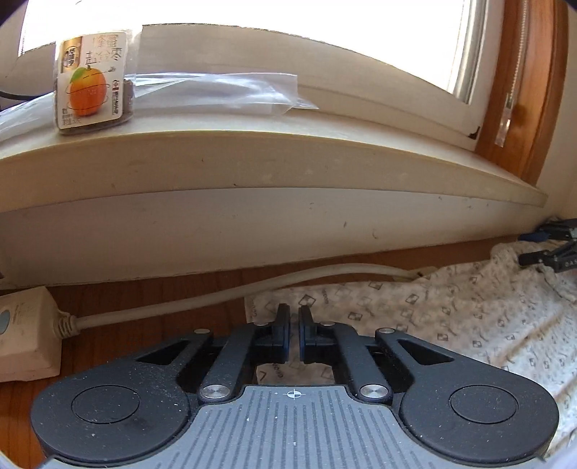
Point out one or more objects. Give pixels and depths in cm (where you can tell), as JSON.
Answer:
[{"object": "grey cable", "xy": [217, 297]}, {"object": "patterned garment", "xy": [451, 325], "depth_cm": 17.8}, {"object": "clear bag", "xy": [224, 90]}, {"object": "power strip", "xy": [25, 343]}, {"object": "snack packet", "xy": [92, 81], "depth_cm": 8.0}, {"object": "wooden table", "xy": [144, 296], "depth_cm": 16.4}]

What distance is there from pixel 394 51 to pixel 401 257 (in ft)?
0.84

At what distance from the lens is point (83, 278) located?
5.76 inches

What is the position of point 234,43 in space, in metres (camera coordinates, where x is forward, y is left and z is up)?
(0.183, 0.052, 0.176)

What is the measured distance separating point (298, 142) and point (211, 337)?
0.10m

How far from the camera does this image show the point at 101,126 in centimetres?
9.8

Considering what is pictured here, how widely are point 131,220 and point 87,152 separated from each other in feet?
0.20

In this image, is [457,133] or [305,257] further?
[457,133]

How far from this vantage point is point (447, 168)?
7.03 inches

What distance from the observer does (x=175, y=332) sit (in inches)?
5.93

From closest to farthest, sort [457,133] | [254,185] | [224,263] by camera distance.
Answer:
1. [254,185]
2. [224,263]
3. [457,133]

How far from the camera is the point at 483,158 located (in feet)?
1.17

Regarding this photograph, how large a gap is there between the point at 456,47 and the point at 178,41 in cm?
38.8

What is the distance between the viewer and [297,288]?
18.6 centimetres

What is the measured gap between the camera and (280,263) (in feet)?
0.72

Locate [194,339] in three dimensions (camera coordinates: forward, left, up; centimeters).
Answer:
(8.3, 3.3, -3.2)

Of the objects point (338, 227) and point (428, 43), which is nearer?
point (338, 227)

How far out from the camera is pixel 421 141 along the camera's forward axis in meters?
0.24
